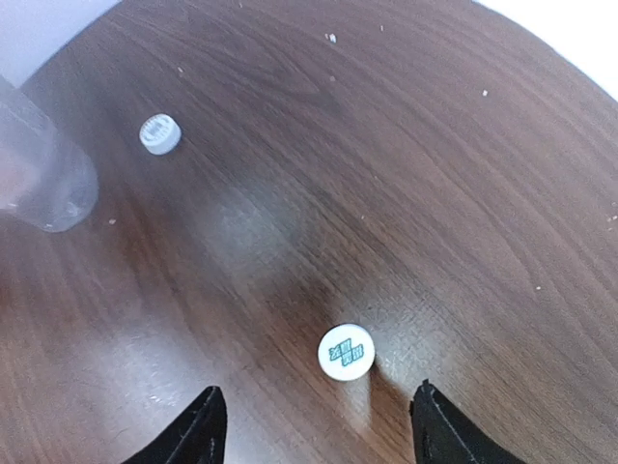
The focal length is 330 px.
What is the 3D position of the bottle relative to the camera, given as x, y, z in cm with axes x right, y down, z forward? (-17.7, -3.6, 16.7)
